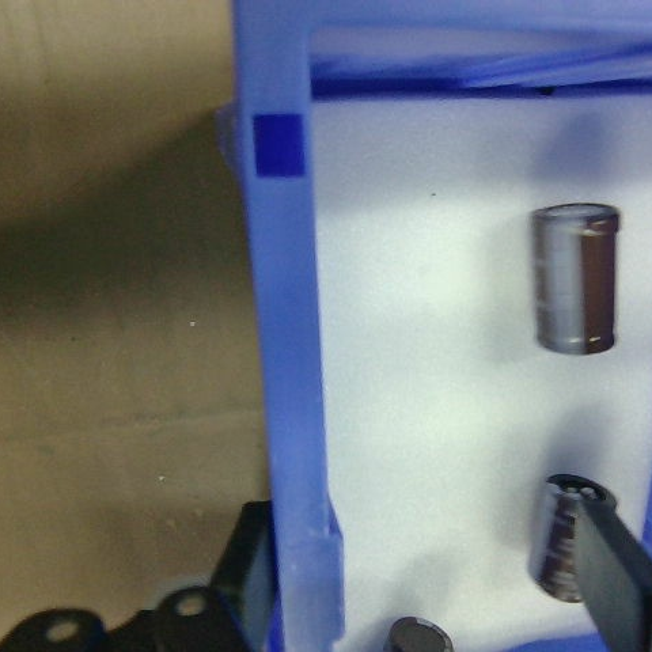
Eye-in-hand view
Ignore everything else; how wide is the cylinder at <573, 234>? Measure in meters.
0.031 m
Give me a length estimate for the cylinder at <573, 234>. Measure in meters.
0.061 m
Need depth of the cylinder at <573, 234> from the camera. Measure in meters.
0.243 m
